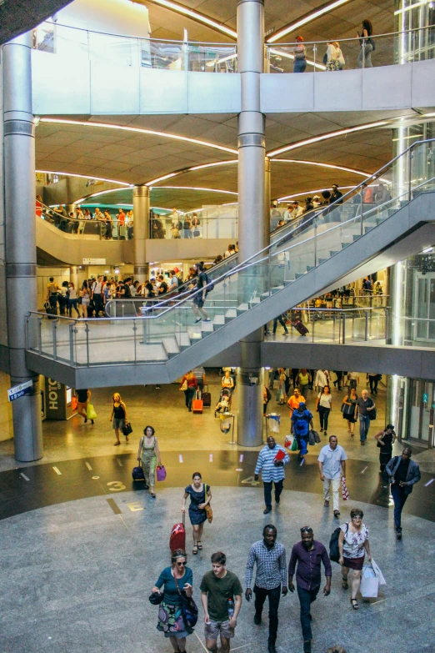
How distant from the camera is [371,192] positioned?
42.0 ft

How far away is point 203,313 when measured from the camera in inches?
520

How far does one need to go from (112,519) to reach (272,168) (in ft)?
59.2

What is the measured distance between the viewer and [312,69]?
15.7 m

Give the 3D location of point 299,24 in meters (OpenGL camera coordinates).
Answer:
(2.81, 10.33, -20.44)

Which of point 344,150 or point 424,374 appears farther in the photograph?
point 344,150

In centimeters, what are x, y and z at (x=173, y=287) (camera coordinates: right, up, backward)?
(-144, 129, -1962)

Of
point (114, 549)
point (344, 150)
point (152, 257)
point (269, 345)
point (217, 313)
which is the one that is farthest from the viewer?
point (152, 257)

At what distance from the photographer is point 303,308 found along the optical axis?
52.9 feet

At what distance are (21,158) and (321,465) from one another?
32.4 ft

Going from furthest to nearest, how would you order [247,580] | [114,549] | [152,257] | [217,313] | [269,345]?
[152,257]
[269,345]
[217,313]
[114,549]
[247,580]

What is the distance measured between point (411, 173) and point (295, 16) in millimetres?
10658

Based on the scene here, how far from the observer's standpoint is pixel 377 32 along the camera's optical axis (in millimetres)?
21672

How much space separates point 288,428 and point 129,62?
1072 cm

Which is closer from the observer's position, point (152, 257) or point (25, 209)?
point (25, 209)

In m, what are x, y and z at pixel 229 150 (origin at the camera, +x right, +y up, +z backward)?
(0.40, 5.77, -19.58)

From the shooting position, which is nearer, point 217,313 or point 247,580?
point 247,580

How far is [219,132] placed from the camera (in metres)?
17.1

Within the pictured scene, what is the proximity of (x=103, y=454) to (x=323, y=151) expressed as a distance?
13.2 m

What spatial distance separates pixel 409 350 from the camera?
1405 centimetres

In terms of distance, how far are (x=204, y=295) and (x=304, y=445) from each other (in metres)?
4.28

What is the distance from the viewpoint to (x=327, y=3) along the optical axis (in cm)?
1881

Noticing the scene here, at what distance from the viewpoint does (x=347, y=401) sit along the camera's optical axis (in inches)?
627
